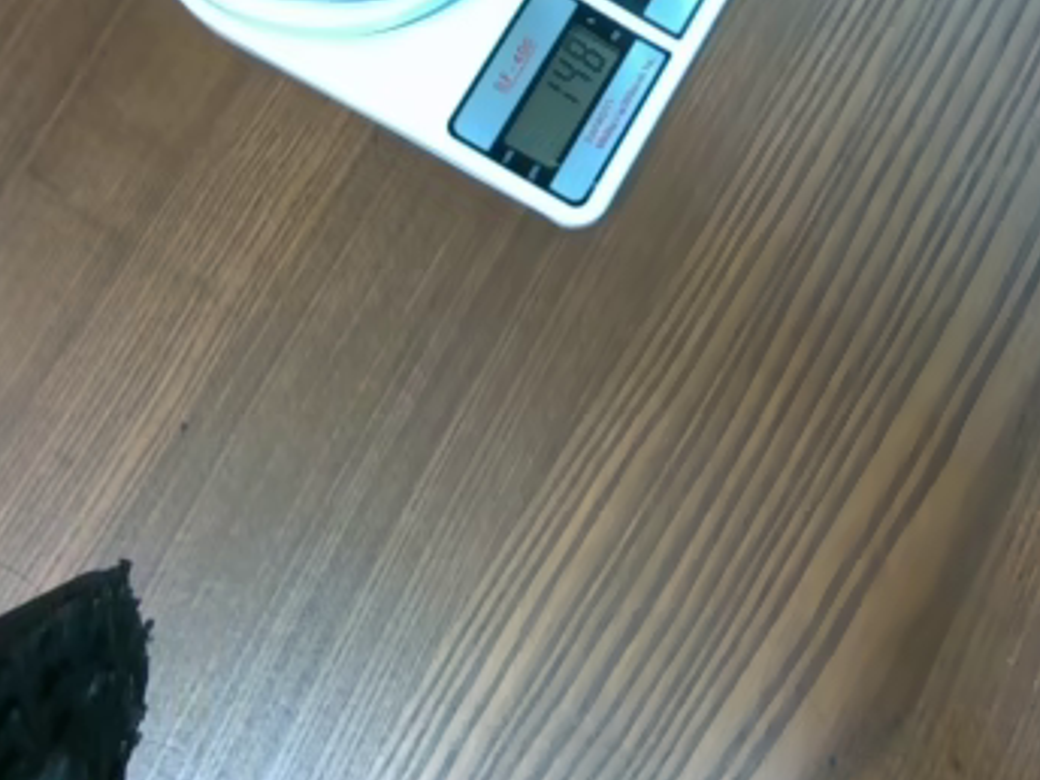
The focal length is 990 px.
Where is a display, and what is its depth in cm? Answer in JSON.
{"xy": [575, 74], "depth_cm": 35.1}
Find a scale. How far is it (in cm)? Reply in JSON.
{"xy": [515, 58], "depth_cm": 34.6}
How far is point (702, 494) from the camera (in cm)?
34.6
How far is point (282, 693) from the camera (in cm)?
32.8
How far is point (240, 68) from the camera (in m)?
0.36
